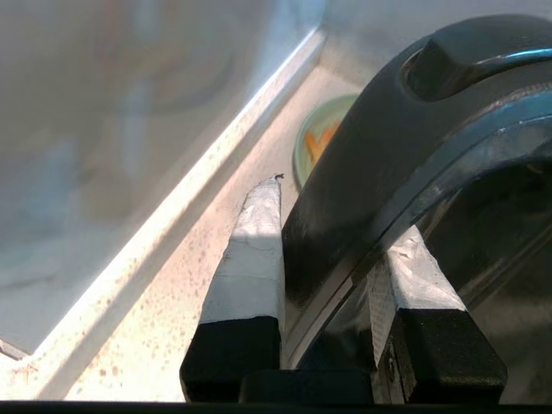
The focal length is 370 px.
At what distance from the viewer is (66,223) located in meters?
0.159

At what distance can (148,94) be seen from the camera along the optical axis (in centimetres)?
16.8

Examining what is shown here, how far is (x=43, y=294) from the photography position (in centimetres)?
17.0

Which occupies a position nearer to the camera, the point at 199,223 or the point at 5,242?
the point at 5,242

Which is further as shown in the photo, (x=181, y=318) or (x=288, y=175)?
(x=288, y=175)

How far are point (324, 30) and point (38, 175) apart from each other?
0.367m

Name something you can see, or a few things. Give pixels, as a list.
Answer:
- kettle (437, 115)

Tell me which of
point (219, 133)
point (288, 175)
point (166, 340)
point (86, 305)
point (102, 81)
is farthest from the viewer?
point (288, 175)

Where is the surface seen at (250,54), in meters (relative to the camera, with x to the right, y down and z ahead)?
(-0.018, -0.106, 0.262)

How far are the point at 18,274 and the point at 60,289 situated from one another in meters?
0.038

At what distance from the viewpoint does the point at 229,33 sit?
209mm

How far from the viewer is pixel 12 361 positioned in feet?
0.607

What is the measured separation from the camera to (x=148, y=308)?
10.05 inches

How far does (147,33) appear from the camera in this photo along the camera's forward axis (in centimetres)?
14.6

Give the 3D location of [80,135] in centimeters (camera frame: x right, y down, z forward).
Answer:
(-7.3, -2.7, 14.1)

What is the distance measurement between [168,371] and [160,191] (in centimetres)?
11.6

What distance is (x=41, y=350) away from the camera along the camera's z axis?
7.50 inches

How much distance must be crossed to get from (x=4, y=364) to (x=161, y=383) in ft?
0.283
